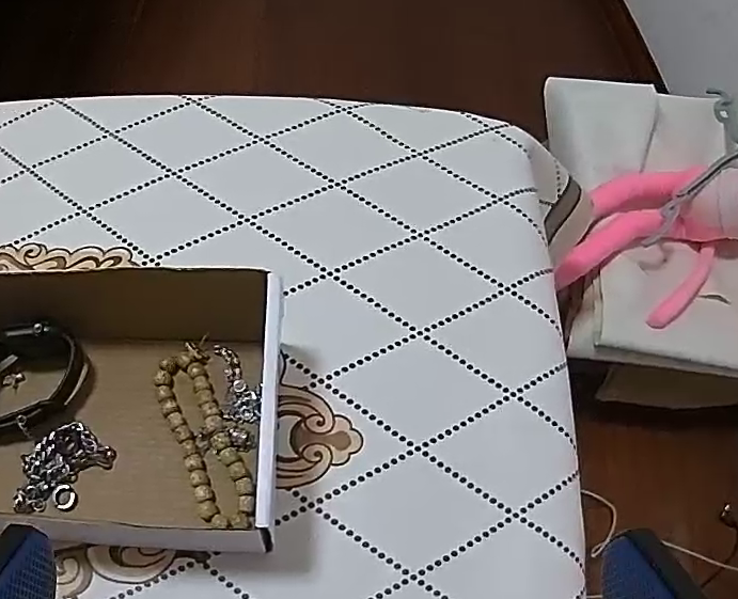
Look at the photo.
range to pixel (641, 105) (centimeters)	82.5
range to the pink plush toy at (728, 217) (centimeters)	70.9
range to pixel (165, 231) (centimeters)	38.9
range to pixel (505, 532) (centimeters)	32.0
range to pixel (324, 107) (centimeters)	45.2
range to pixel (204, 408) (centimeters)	32.5
